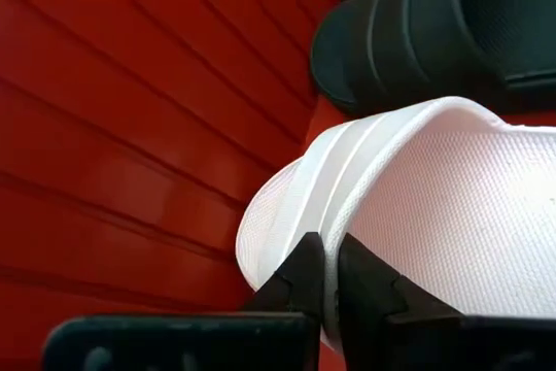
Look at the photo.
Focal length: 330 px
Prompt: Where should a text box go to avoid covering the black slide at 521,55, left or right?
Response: left

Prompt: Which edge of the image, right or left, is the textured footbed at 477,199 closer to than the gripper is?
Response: right

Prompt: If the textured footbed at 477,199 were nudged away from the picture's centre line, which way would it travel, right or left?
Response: right

